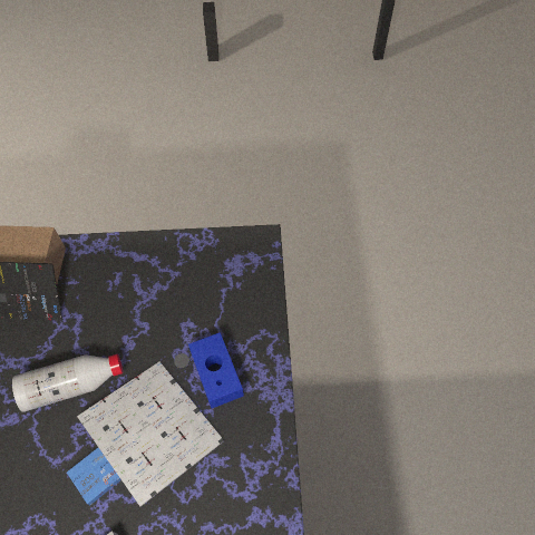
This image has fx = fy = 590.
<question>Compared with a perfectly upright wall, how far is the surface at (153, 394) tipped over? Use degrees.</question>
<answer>80°</answer>
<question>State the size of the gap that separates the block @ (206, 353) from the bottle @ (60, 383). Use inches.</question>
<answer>4.1 inches</answer>
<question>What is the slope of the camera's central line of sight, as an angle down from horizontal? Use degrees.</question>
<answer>60°</answer>
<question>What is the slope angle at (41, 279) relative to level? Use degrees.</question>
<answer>58°</answer>
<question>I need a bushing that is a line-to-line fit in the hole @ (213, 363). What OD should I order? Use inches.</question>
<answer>1.0 inches</answer>
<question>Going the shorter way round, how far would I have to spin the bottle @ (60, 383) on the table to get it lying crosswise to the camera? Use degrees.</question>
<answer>18°</answer>
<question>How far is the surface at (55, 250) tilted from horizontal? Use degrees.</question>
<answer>90°</answer>
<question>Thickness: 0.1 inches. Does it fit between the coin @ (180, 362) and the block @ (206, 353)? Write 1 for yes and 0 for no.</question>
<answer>1</answer>
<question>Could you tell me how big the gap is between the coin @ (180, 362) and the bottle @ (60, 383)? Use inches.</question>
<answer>3.0 inches</answer>
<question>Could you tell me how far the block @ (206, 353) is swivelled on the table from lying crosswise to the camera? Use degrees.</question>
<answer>68°</answer>
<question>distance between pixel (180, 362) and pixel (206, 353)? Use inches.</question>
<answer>2.2 inches</answer>
